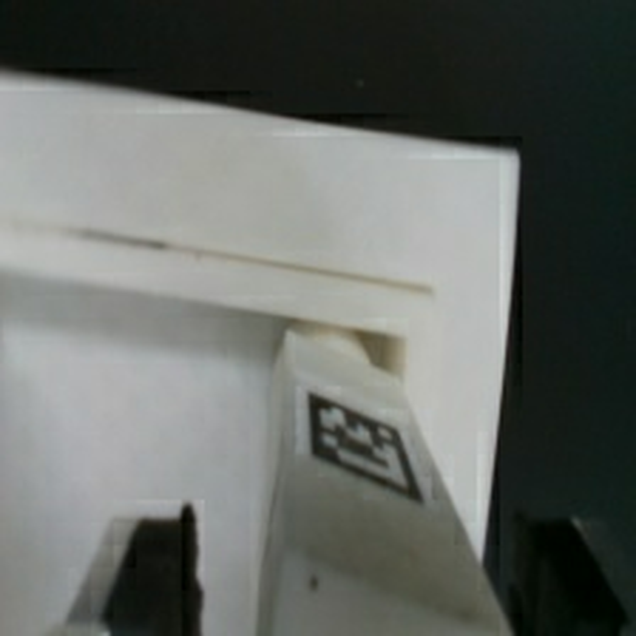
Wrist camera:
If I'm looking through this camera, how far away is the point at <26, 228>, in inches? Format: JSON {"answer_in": 4.4}
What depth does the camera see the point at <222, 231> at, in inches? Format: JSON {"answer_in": 4.4}
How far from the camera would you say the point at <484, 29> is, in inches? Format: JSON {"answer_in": 5.4}
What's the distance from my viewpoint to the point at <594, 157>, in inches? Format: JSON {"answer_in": 5.7}
